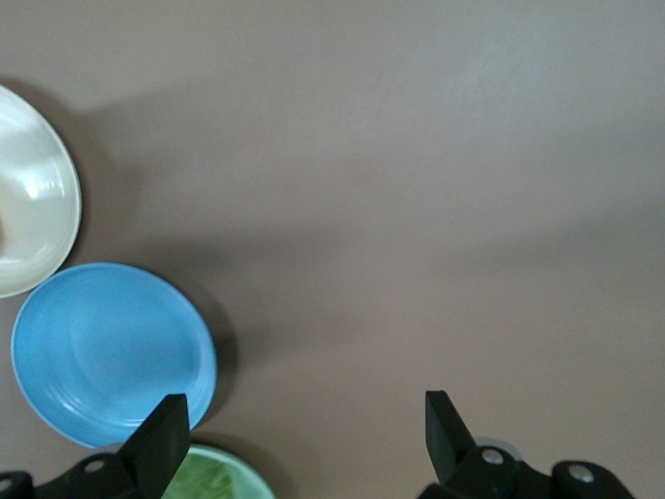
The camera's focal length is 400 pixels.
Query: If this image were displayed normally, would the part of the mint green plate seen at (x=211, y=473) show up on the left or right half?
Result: left
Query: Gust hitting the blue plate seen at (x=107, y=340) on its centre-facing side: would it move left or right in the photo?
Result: left
